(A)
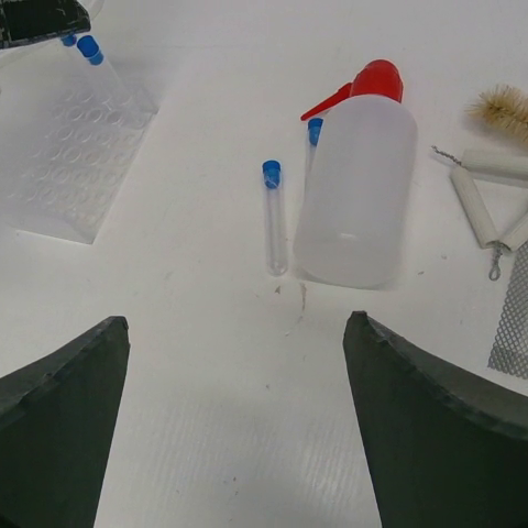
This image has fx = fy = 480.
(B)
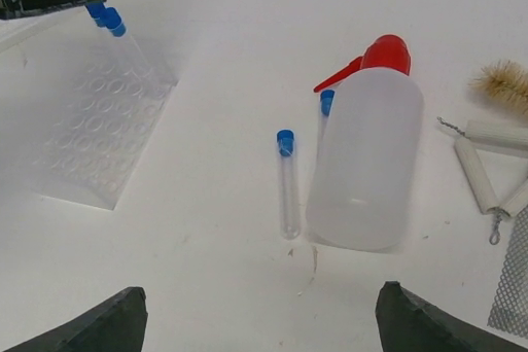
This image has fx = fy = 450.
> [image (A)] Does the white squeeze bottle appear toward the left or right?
right
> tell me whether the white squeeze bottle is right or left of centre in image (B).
right
